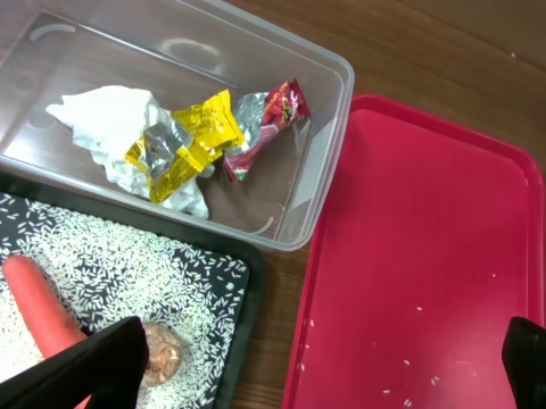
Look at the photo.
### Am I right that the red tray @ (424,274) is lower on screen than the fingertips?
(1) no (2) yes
1

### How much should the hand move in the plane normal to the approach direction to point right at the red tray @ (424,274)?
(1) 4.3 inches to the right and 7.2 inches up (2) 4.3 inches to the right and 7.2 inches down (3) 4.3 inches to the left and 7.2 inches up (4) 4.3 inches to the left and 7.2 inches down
2

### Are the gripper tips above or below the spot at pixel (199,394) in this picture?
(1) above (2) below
1

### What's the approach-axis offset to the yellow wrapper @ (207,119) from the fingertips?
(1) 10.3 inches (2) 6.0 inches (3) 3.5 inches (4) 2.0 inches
1

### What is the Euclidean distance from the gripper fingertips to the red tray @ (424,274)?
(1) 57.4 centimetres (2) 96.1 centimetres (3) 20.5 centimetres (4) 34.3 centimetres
4

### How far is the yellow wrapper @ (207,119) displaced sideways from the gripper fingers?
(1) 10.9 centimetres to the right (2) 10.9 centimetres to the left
2

